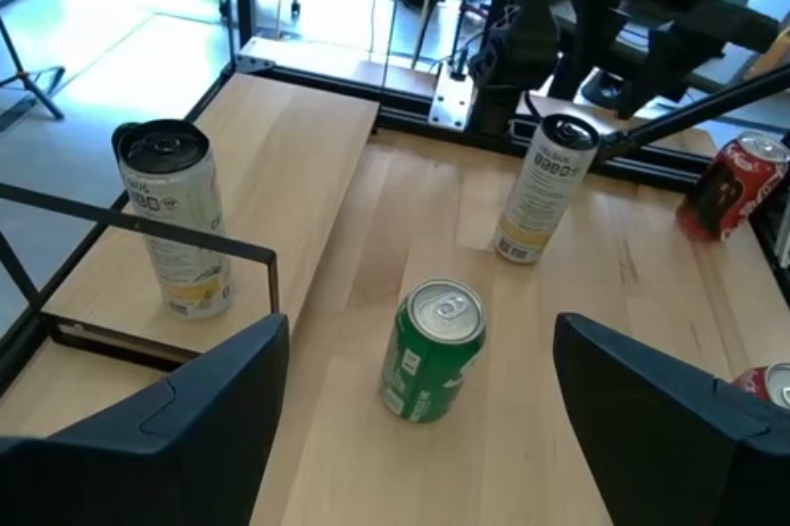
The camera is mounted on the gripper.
[INFO] end effector lateral offset to the green can at x=436, y=342: Right 1.3 inches
[INFO] the white can at x=563, y=143 along-axis offset from the fingertips: 13.5 inches
[INFO] the white can at x=563, y=143 sideways correction: Right 6.1 inches
[INFO] the green can at x=436, y=342 vertical offset from gripper line, gripper frame: Down 4.7 inches
[INFO] the green can at x=436, y=342 forward separation from the jaw tips along the tool axis: 7.8 inches
